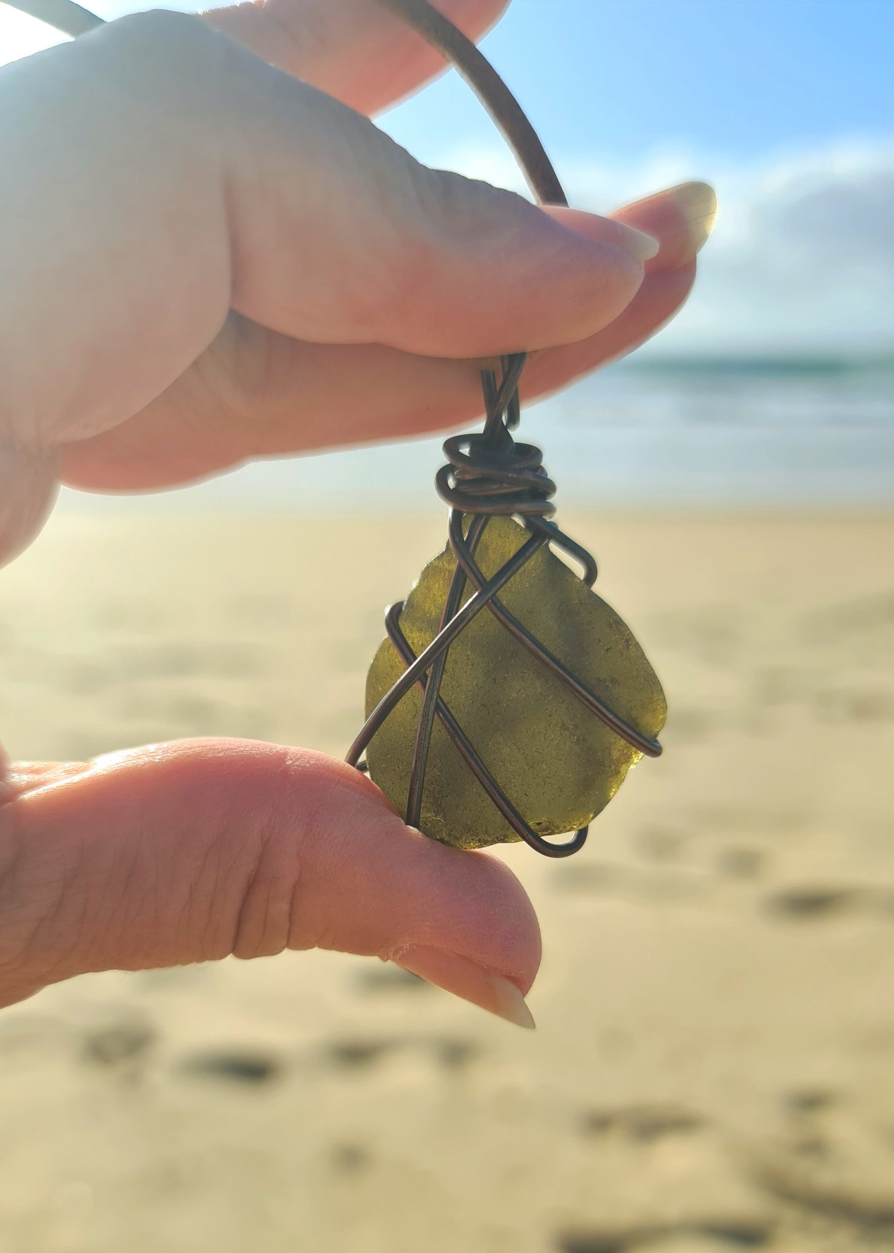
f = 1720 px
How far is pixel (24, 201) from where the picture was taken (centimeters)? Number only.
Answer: 13.5
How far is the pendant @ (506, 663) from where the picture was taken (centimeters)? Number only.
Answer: 15.1
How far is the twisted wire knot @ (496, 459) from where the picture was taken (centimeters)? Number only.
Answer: 14.6
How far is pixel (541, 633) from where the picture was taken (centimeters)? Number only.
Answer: 15.1
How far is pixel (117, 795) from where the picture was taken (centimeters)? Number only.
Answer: 15.3
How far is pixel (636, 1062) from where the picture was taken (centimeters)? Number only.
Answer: 22.2
